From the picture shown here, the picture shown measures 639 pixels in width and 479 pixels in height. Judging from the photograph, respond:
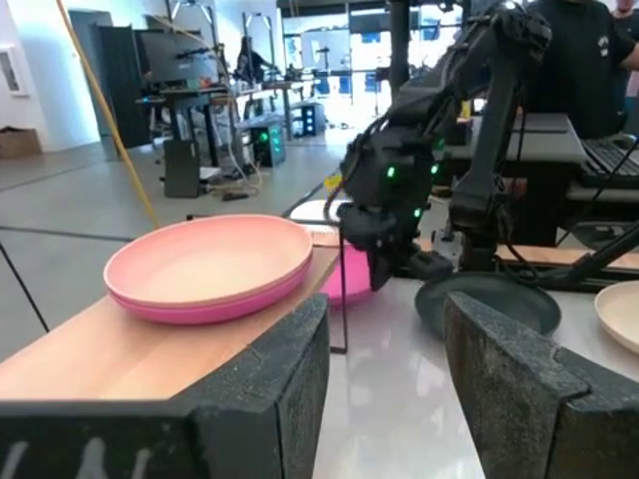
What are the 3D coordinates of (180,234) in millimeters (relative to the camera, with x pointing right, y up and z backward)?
(-154, 5, -492)

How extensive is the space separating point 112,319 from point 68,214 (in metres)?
3.532

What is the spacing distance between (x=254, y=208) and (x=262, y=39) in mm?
2102

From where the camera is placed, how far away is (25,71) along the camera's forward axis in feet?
16.164

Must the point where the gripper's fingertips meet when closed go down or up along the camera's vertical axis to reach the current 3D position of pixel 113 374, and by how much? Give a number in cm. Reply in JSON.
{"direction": "down", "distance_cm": 8.1}

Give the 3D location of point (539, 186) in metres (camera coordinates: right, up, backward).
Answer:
(0.511, 0.122, -0.965)

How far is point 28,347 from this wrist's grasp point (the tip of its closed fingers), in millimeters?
367

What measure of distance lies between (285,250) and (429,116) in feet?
0.724

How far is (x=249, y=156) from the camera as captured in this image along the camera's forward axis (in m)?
4.233

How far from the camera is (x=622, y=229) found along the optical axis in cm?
92.5

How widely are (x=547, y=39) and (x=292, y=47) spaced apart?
4106 mm

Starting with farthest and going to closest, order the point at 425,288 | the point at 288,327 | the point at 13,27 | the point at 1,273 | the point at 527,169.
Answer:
the point at 13,27 > the point at 1,273 > the point at 527,169 > the point at 425,288 > the point at 288,327

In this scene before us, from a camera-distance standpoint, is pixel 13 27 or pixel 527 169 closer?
pixel 527 169

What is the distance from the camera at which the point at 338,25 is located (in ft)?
13.646

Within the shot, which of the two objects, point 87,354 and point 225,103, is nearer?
point 87,354

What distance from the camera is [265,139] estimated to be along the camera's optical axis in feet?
14.025

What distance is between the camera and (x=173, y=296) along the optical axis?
1.399 ft

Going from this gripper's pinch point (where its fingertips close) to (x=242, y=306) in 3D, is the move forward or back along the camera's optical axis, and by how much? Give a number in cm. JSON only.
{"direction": "forward", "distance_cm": 26.1}

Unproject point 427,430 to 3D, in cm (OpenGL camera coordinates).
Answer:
(11.1, -19.6, -43.3)

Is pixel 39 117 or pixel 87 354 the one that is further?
pixel 39 117

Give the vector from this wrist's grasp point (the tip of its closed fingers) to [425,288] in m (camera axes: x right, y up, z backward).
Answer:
(0.146, -0.055, -0.549)

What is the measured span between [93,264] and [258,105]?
2.554m

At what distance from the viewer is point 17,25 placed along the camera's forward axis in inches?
188.76

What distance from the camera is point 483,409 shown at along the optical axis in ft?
0.259

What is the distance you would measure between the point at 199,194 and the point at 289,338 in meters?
3.736

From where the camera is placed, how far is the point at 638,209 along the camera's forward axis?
0.894 m

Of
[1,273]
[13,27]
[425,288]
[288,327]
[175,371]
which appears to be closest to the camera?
[288,327]
